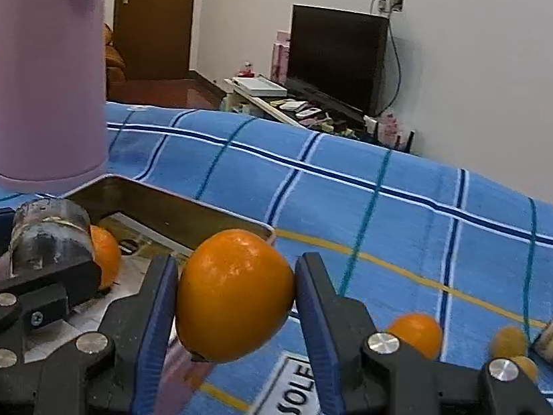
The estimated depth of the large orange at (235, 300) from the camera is 4.1 inches.
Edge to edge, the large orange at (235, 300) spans 1.3 inches.
